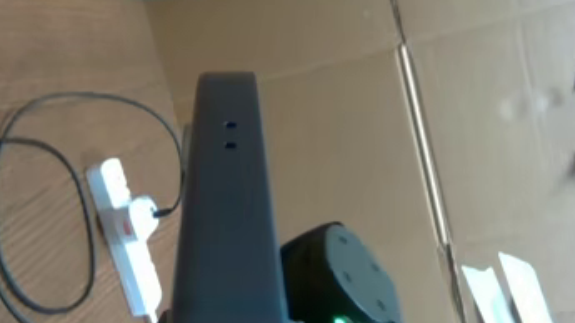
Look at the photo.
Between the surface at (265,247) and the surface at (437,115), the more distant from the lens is the surface at (437,115).
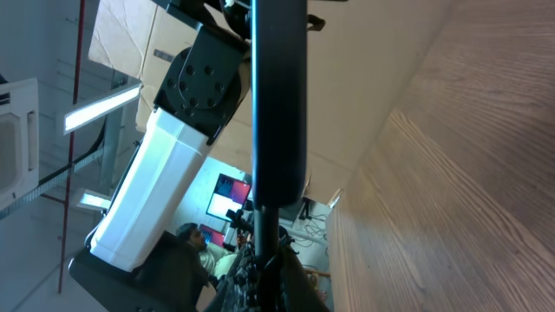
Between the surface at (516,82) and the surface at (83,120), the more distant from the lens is the surface at (83,120).
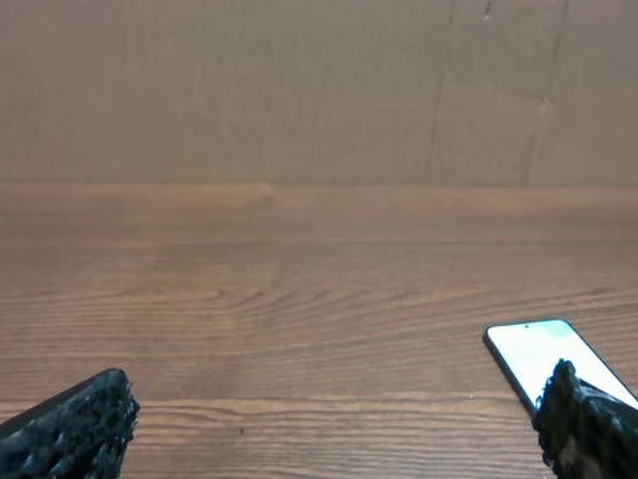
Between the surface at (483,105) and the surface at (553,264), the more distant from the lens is the surface at (483,105).
